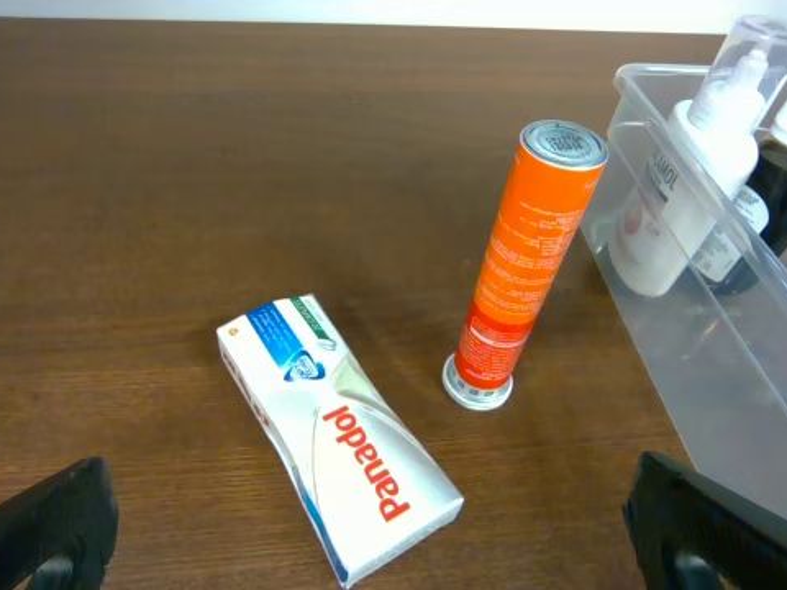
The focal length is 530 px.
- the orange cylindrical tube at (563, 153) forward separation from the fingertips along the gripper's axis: 9.2 cm
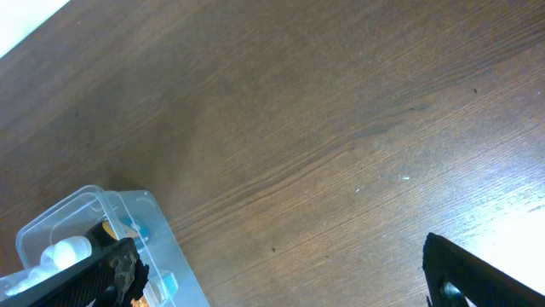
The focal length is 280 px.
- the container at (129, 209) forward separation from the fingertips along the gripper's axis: 19.5 cm
